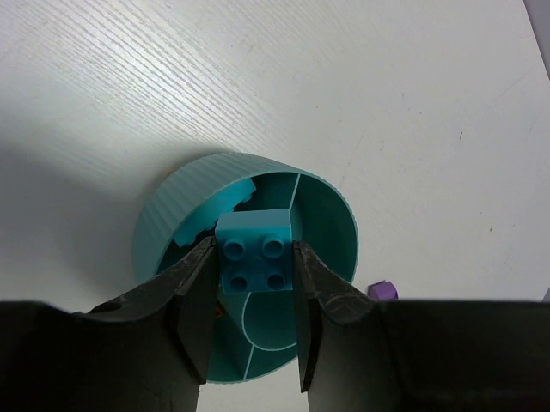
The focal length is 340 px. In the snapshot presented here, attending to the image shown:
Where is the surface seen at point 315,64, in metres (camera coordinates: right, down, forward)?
(0.041, -0.126, 0.292)

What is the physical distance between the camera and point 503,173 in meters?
0.504

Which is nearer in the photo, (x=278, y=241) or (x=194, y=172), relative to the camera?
(x=278, y=241)

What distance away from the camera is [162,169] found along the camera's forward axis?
0.255 metres

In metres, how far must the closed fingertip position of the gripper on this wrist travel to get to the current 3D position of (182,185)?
0.079

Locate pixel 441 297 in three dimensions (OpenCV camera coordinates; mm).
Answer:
(269, 138, 522)

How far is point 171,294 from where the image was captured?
0.277 feet

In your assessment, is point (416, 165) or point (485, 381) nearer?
point (485, 381)

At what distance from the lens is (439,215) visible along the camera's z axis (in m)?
0.453

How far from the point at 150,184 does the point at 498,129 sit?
465mm

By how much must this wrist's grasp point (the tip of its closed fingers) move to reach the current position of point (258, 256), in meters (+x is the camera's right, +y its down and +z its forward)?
(0.001, 0.003, -0.008)

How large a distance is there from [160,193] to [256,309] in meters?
0.100

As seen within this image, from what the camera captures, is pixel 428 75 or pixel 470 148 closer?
pixel 428 75

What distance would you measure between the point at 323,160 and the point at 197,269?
0.803 feet

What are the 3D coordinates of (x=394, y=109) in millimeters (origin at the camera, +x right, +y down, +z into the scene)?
(133, -105, 354)

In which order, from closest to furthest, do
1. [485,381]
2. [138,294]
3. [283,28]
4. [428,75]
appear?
1. [485,381]
2. [138,294]
3. [283,28]
4. [428,75]

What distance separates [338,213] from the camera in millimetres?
239

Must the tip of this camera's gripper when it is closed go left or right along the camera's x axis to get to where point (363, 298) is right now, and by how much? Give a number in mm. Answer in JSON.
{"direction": "right", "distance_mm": 29}

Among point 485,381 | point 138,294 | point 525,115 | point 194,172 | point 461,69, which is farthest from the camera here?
point 525,115

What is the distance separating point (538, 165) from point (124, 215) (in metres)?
0.635

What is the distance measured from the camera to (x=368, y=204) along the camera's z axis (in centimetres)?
37.7

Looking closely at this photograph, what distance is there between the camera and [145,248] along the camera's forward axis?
0.654 ft

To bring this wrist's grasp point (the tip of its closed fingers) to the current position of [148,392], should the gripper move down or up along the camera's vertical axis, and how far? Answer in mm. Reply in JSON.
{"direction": "down", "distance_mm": 21}

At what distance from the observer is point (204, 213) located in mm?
212

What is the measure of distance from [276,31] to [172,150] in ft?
0.412

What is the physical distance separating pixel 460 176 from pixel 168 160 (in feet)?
1.267

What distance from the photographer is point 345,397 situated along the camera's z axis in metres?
0.060
